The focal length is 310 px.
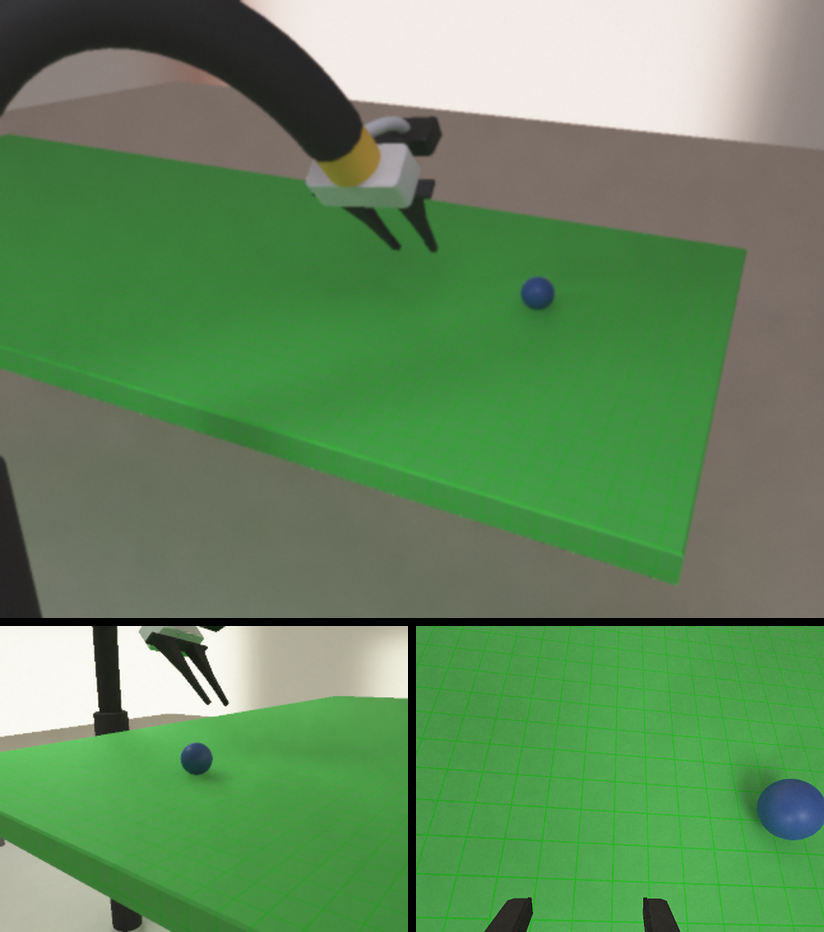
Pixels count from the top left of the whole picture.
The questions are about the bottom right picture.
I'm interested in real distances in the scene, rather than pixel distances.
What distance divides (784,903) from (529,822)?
16.7cm

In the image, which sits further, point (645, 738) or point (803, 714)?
point (803, 714)

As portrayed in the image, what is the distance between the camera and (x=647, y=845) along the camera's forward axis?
19.7cm

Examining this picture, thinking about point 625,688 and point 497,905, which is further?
point 625,688

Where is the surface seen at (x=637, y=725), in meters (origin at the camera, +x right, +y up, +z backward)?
(0.013, 0.041, -0.239)

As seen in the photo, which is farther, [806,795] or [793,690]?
[793,690]

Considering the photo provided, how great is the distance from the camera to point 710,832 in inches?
8.15

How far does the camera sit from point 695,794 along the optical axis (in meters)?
0.219

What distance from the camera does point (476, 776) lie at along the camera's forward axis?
0.202 meters

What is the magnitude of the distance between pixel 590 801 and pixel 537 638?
0.159 m

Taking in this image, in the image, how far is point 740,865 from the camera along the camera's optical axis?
7.85 inches

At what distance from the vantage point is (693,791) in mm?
220

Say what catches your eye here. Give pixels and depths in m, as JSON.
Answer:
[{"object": "ball", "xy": [791, 809], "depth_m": 0.183}]

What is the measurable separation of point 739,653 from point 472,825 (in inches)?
10.79

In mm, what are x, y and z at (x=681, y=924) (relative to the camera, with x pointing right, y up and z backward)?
(36, -84, -178)

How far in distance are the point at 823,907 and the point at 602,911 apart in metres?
0.139

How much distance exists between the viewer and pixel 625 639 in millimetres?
282

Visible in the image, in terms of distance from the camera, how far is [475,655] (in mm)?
249
